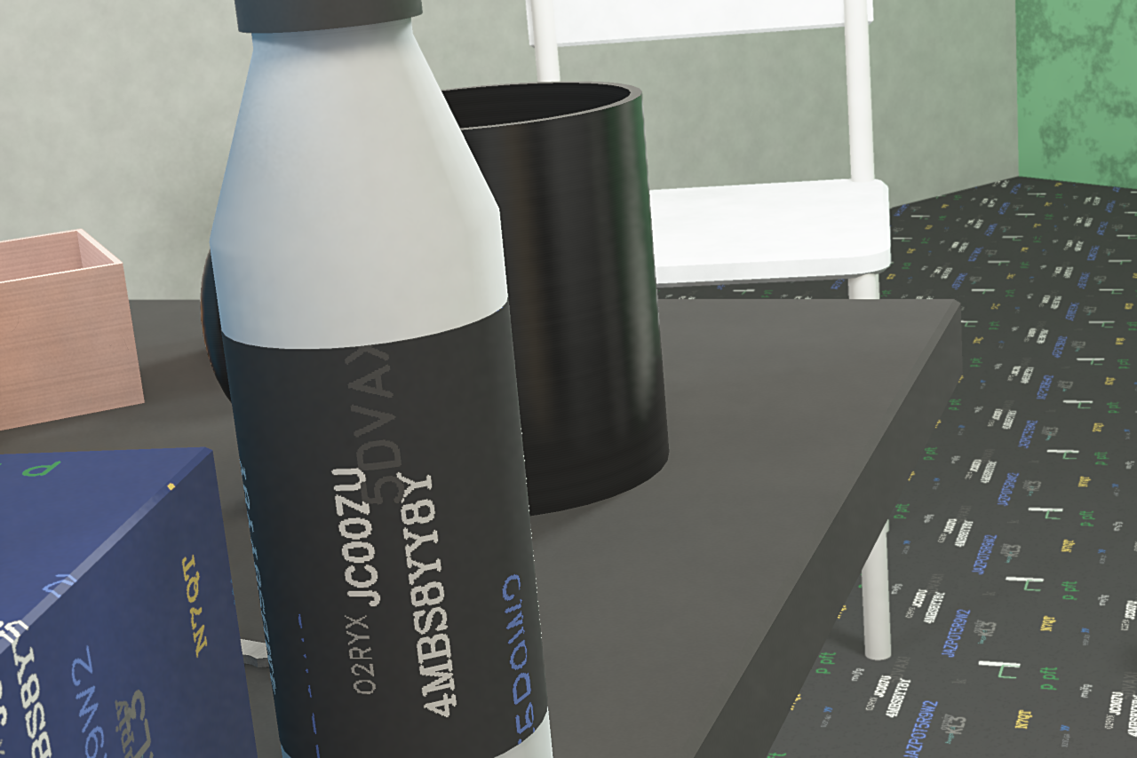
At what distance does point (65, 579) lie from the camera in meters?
0.221

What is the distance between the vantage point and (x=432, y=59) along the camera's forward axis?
359.7 centimetres

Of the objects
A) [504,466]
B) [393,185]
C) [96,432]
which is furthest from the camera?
[96,432]

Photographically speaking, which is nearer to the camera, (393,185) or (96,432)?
(393,185)

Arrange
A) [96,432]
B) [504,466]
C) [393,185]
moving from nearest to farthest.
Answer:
[393,185]
[504,466]
[96,432]

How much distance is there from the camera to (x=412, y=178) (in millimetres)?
289

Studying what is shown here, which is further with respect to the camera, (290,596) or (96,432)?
(96,432)

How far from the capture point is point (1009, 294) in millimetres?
3509

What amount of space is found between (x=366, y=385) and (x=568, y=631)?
0.126m

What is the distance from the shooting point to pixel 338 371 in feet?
0.952

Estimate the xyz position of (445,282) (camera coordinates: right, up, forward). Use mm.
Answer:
(-20, 15, 292)

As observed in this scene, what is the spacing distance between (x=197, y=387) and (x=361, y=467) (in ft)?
1.122

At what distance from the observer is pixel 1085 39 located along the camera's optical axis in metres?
4.390

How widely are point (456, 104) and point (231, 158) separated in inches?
9.29

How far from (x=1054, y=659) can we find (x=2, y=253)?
1.546m

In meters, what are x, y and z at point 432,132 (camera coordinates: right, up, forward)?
(-0.022, 0.039, 0.294)

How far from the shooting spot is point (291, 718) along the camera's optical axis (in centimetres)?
31.7

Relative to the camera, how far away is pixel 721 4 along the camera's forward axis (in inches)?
87.71

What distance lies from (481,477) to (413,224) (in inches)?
1.75

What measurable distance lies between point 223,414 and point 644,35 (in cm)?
173.2

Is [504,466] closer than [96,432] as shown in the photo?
Yes

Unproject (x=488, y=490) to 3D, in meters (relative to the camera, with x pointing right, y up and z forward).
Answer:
(-0.013, -0.018, 0.305)

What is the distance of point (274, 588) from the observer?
1.017 ft
